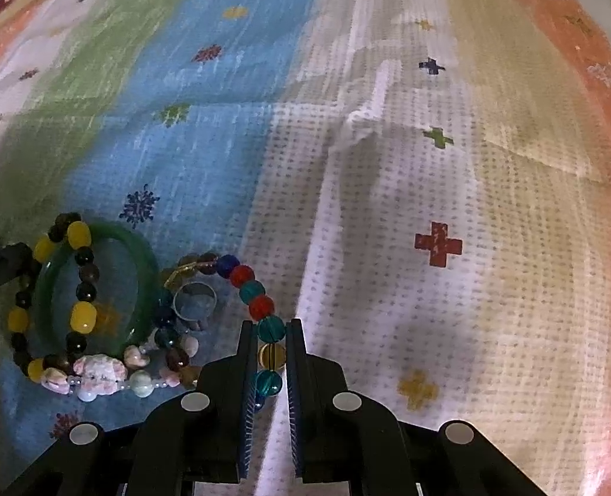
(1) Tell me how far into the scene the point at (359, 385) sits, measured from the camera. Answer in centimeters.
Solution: Around 12.8 centimeters.
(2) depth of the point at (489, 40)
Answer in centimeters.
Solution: Around 20.4 centimeters.
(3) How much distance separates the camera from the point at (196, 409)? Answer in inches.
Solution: Around 2.9 inches.
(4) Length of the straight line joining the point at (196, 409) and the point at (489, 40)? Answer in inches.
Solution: Around 10.9 inches.
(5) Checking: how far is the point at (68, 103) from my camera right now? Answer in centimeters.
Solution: Around 20.3 centimeters.
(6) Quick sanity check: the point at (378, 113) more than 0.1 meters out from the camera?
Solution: Yes.
